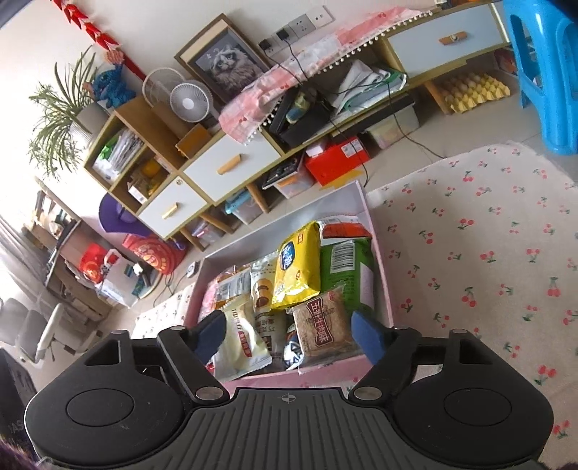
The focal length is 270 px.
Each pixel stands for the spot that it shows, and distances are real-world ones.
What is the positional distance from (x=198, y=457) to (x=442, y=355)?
0.249 feet

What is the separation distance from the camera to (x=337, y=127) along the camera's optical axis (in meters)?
0.847

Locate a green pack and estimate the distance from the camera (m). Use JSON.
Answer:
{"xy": [346, 267], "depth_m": 0.216}

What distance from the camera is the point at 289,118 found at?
31.78 inches

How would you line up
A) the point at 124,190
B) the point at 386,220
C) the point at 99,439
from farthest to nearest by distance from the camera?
the point at 124,190, the point at 386,220, the point at 99,439

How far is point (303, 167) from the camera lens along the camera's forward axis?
1.017 meters

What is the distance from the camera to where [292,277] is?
0.754 feet

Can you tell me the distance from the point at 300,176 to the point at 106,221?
102.6 cm

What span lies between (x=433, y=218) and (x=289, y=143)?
2.514 feet

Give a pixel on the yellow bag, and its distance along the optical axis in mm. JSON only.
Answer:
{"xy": [297, 267], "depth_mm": 230}

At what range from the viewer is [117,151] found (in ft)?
2.994

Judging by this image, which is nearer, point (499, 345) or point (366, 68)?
point (499, 345)

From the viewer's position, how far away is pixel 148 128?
913 millimetres

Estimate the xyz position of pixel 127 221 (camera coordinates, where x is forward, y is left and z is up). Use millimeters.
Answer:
(1234, 854, 149)

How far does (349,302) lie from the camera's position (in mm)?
196

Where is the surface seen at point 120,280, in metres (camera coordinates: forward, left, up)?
(1.543, 1.136, -0.205)

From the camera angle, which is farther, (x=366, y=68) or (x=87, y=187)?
(x=87, y=187)

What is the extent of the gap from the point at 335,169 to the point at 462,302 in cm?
86.6

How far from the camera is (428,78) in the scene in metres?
0.685

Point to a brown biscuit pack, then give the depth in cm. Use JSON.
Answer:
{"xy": [321, 325], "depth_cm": 17.8}
